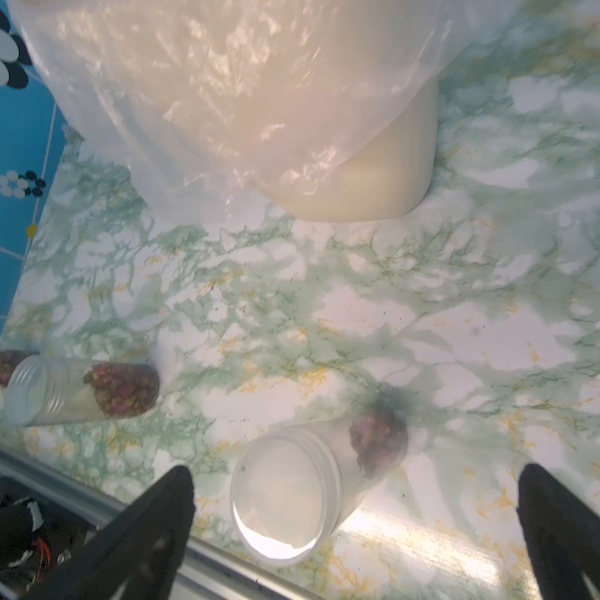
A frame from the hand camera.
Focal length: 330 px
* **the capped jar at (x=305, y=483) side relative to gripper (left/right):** Left
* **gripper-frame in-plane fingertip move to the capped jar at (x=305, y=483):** 21 millimeters left, 60 millimeters down
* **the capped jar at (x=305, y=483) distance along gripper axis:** 43 millimeters
